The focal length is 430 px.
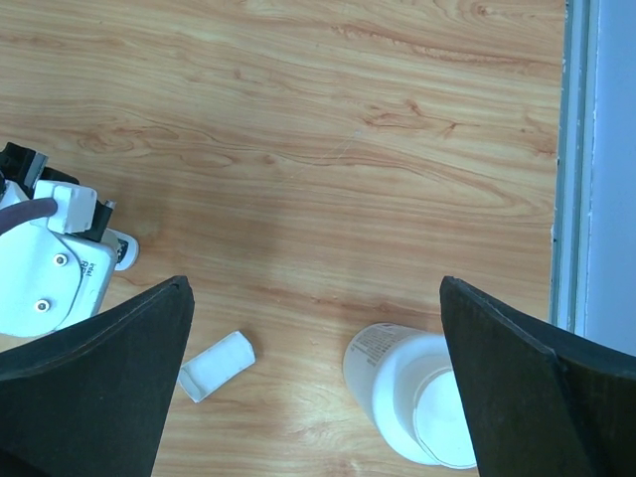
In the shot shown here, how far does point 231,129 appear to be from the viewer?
1.217 feet

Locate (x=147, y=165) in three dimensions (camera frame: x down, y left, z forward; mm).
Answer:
(-62, 144, 360)

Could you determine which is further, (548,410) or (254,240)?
(254,240)

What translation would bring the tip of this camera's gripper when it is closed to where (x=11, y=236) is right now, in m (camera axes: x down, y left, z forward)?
(-0.018, 0.118, 0.021)

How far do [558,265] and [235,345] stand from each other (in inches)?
11.58

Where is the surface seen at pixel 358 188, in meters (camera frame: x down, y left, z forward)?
(-0.044, -0.035, 0.374)

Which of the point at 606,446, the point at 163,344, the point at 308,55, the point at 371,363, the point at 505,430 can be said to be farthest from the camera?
the point at 308,55

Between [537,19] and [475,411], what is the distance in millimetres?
431

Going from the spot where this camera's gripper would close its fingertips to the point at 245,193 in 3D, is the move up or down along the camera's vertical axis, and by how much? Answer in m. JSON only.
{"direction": "up", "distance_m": 0.056}

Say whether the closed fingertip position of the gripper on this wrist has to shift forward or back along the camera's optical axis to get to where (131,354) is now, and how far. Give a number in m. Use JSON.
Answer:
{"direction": "back", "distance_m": 0.047}

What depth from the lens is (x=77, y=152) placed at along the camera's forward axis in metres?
0.356

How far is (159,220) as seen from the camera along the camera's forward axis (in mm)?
355

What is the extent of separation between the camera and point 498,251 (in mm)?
377

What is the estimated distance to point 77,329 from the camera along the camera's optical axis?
96 mm

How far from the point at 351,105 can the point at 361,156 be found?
48mm

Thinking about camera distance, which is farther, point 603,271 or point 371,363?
point 603,271

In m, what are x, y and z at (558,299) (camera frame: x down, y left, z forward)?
(0.055, -0.216, 0.381)

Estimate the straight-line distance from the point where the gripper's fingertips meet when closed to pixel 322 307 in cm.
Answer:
21.2

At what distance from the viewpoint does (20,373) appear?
2.66 inches

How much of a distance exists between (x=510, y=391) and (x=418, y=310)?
27.4 cm

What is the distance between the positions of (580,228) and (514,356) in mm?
368

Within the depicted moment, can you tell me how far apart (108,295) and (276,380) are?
5.99 inches

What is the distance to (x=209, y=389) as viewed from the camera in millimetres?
330

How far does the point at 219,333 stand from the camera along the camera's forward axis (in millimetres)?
347

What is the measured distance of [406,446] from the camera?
22.5 cm

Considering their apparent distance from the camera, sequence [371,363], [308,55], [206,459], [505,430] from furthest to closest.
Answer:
1. [308,55]
2. [206,459]
3. [371,363]
4. [505,430]

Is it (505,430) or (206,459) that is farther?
(206,459)
